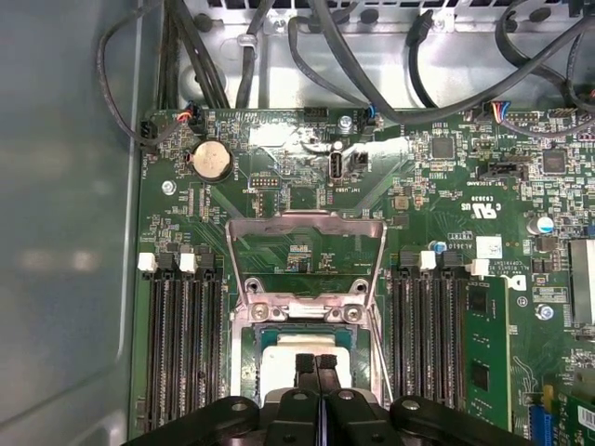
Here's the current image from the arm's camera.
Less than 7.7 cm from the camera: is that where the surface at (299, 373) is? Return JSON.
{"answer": false}
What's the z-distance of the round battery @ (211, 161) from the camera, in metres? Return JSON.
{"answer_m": 0.192}
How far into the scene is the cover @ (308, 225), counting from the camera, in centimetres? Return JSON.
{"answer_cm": 19.1}
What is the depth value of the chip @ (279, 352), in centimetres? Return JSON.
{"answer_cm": 18.0}
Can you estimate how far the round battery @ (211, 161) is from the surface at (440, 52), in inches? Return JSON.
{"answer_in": 5.8}
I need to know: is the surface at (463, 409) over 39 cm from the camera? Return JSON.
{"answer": false}
